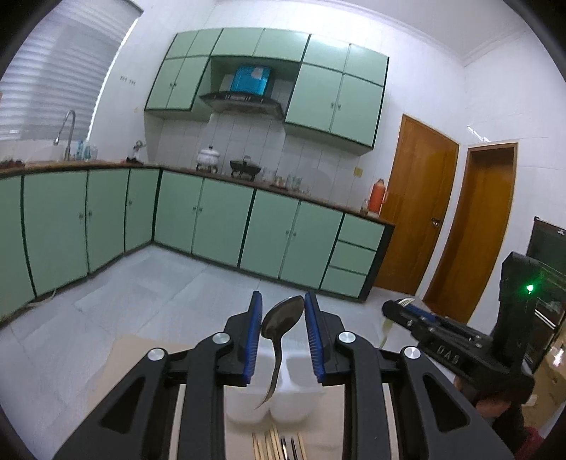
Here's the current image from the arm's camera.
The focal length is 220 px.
Point (304, 79) lies at roughly 1.48 m from the camera.
The depth of point (438, 249) is 2.12 m.
As far as I can tell, point (375, 221) is 1.64 m from the camera.
